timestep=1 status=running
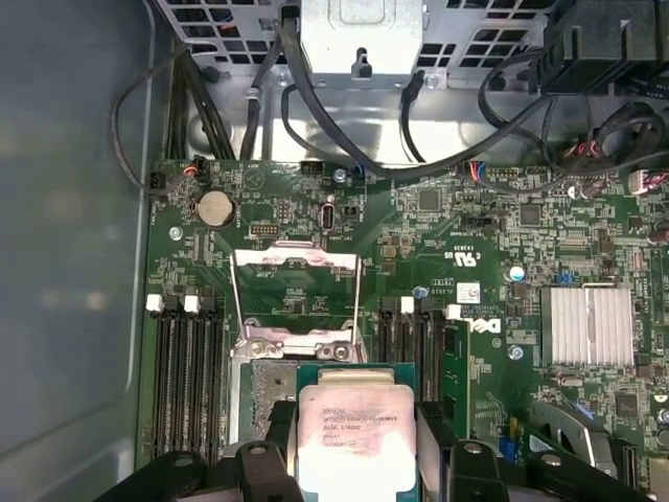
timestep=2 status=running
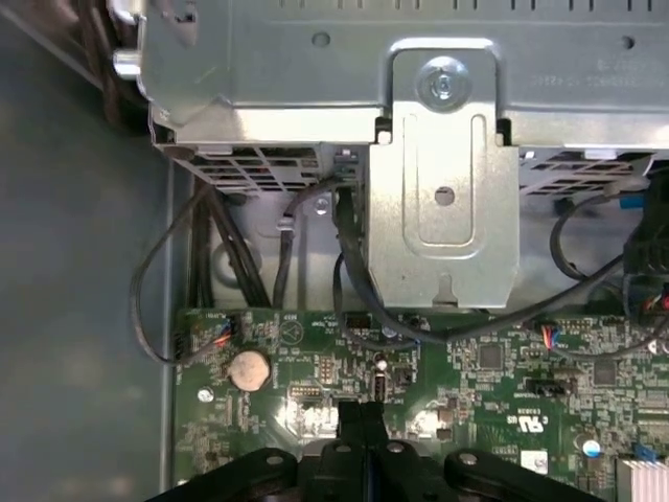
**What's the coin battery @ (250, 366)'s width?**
Around 0.8 in

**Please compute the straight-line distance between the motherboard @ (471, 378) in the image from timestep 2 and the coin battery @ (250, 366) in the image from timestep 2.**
Around 4.4 in

